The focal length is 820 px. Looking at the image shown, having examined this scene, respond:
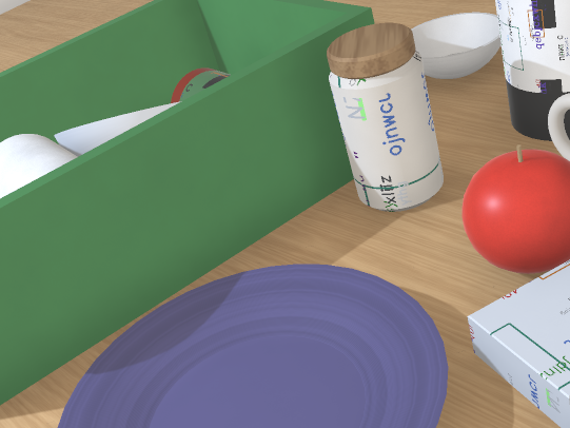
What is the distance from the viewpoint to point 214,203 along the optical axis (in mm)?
576

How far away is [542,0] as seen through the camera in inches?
22.01

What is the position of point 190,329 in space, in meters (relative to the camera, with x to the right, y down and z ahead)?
(-0.060, 0.073, 0.518)

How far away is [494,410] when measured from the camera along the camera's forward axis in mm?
417

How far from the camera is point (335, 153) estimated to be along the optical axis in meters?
0.628

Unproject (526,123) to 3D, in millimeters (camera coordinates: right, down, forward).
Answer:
(182, -68, 625)

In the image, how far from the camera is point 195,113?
1.790 feet

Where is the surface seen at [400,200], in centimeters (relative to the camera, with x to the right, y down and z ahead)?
(8.1, -0.9, 58.0)

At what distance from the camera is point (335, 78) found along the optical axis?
1.819 feet

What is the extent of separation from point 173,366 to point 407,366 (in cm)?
14.8

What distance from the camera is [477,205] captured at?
475mm

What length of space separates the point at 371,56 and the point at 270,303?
0.557 feet

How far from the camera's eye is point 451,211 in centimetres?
57.5

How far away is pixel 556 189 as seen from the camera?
457mm
